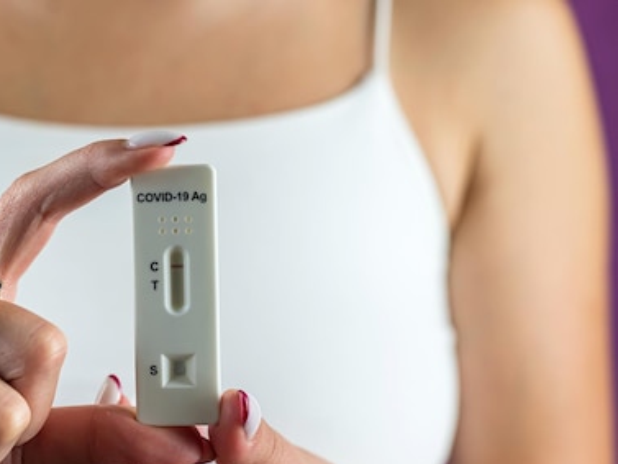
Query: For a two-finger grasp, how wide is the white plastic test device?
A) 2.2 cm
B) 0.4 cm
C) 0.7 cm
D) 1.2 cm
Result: A
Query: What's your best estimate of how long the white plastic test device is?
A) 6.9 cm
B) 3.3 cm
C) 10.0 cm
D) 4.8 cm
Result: A
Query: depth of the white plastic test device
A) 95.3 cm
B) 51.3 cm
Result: B
